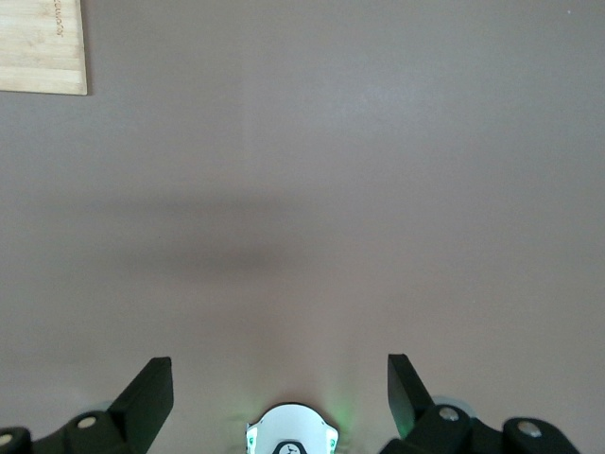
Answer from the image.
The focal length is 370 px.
- In this image, which is closer: the surface at <513, 107> or the surface at <285, 429>? Reply in plain English.
- The surface at <513, 107> is nearer the lens.
- If I drew a straight line from the surface at <319, 254> to the surface at <104, 253>, how long would it be? Round it. Reply in plain English.
- Approximately 40 cm.
- What depth does the camera see the surface at <137, 187> at? Round it. Reply in plain English.
- Estimated at 64 cm.
- Is it more than 80 cm from the camera to the surface at <189, 92>? Write 1 for yes and 0 for no.
- 0
- How far from the camera would you say the surface at <202, 91> is? Round it. Reply in plain English.
- Around 60 cm.
- In this picture, how far from the camera is the surface at <319, 254>? Round it. Reply in plain English.
- Around 66 cm.
